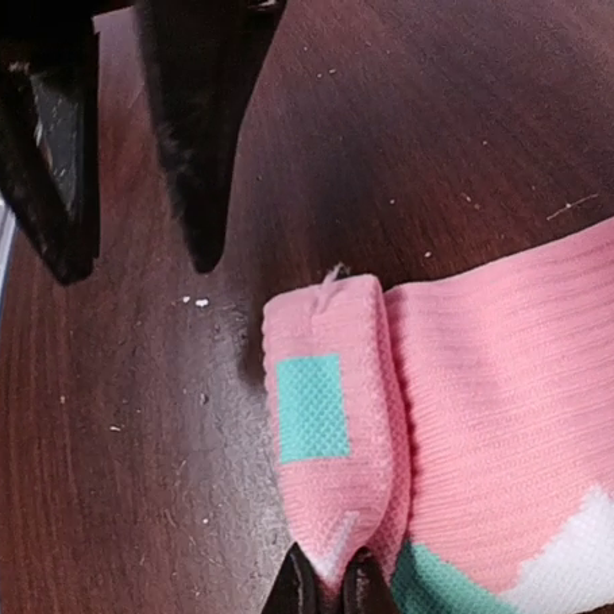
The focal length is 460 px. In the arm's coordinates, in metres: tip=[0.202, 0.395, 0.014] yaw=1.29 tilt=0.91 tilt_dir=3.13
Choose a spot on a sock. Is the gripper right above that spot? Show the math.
Sock: at (522, 425)
Going straight down, the gripper lands at: (343, 563)
Error right in the picture ≈ 0.044 m
Error up in the picture ≈ 0.026 m
Picture right, in the arm's axes = (cos(yaw), sin(yaw)) = (cos(1.29), sin(1.29)) = (0.277, 0.961)
Picture up, in the arm's axes = (-sin(yaw), cos(yaw)) = (-0.961, 0.277)
Move = error right × picture right + error up × picture up = 0.044 × (0.277, 0.961) + 0.026 × (-0.961, 0.277) = (-0.013, 0.049) m
Goal = tip + move = (0.202, 0.395) + (-0.013, 0.049) = (0.189, 0.444) m
Length of the move = √((-0.013)² + 0.049²) = 0.051 m
Lined up (within 0.02 m)? 0.051 ≥ 0.02, so no
